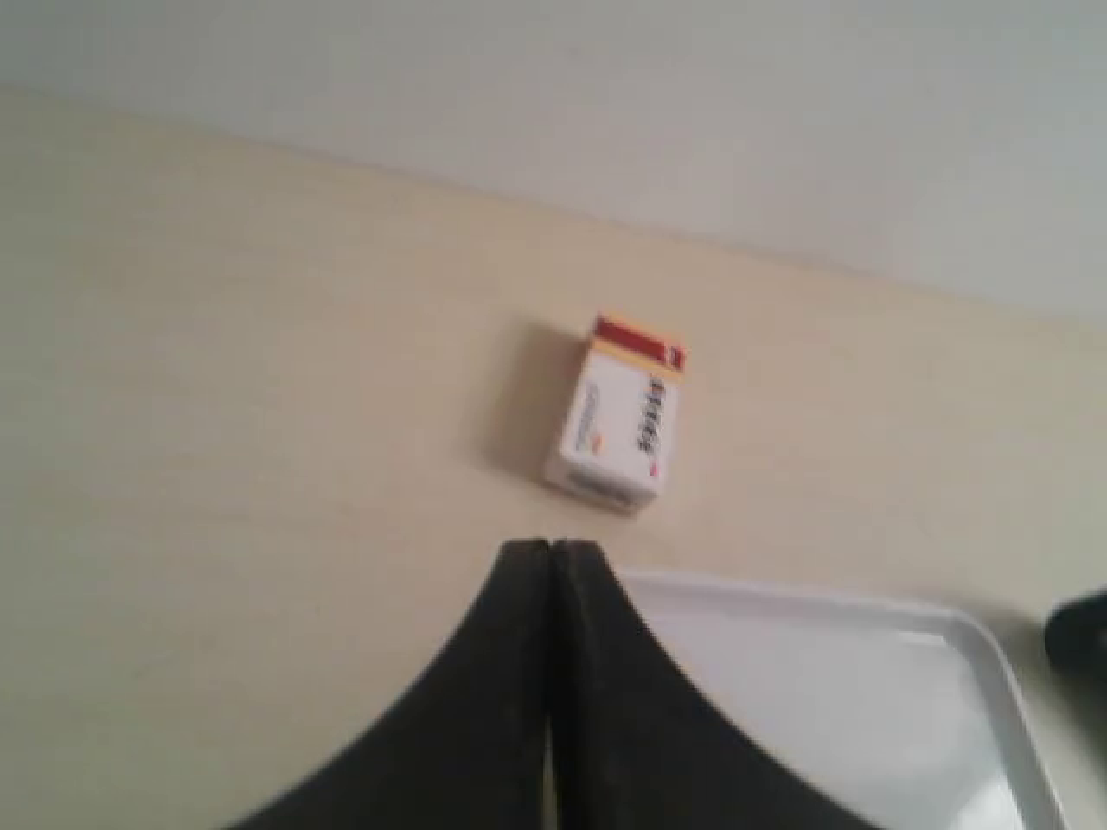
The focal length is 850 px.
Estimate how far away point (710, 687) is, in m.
0.418
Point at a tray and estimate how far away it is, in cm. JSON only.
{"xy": [889, 701], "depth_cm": 44.3}
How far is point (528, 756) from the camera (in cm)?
6.9
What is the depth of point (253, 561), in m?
0.390
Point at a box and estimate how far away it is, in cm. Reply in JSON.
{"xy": [613, 450], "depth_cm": 45.9}
